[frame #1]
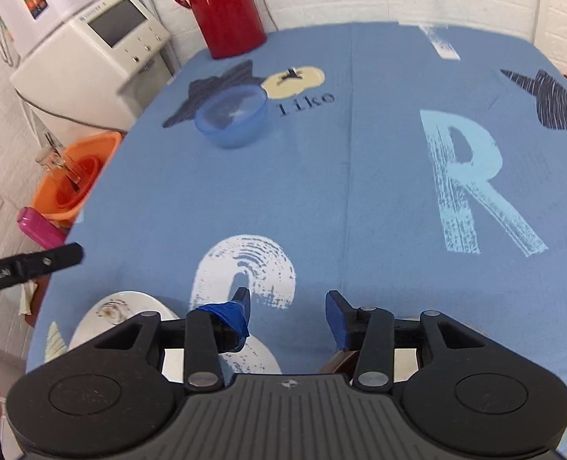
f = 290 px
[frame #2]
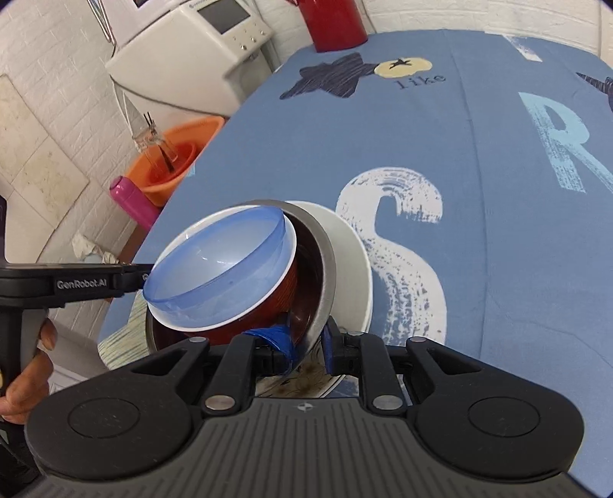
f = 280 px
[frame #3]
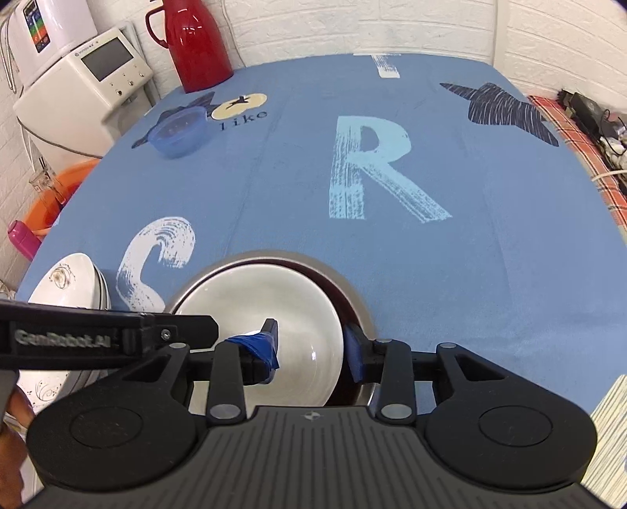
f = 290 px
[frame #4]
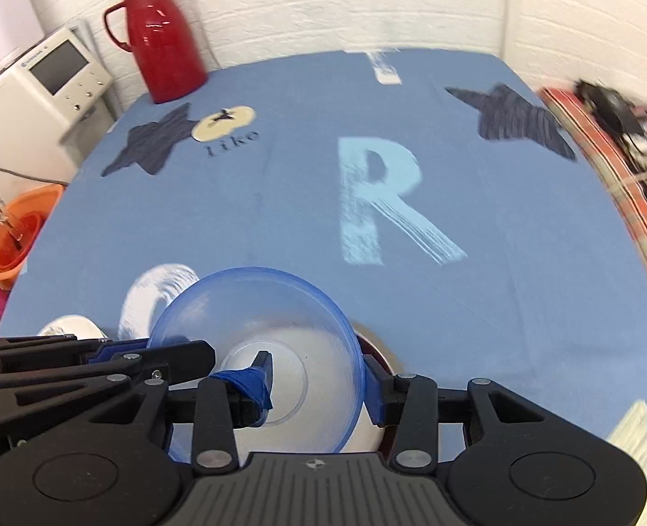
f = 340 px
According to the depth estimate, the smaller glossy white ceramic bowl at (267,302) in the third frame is 6.6 inches from the camera.
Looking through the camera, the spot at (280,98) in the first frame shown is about 16.0 inches away.
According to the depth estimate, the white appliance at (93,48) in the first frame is 17.0 inches from the camera.
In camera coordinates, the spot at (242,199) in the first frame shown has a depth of 12.5 inches.
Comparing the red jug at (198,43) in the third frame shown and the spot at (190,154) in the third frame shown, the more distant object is the red jug at (198,43) in the third frame shown.
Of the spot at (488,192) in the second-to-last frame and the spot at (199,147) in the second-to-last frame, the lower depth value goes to the spot at (488,192) in the second-to-last frame.
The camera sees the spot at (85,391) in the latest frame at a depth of 2.7 inches.
